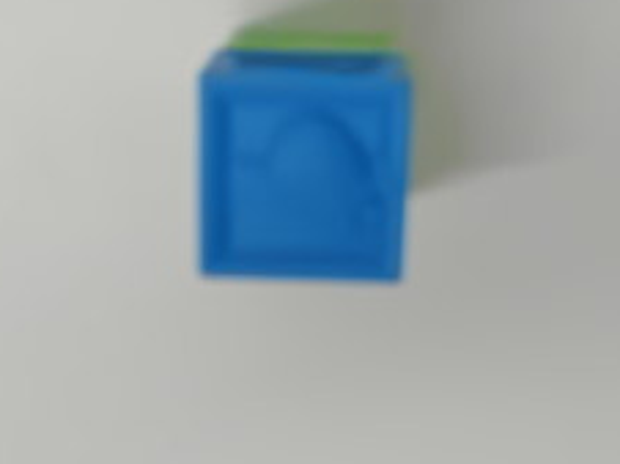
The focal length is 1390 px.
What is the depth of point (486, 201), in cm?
46.5
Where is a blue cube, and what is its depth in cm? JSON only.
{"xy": [303, 127], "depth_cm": 35.6}
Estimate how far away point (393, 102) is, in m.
0.352
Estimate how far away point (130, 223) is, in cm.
46.9
